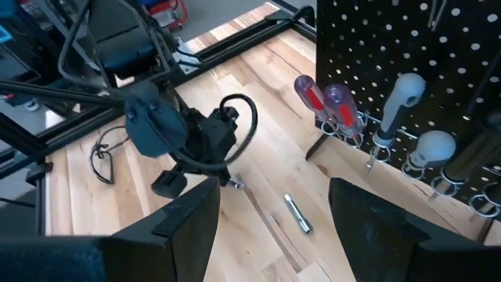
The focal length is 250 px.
Depth-wise, along the approach, the peg board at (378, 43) lies in front of the fingers by 21 centimetres.
The sideways correction needed to align the end effector with the peg board is 13 centimetres right.
In tool coordinates, the vertical delta from the gripper's pointing axis to the peg board is 6 centimetres up.
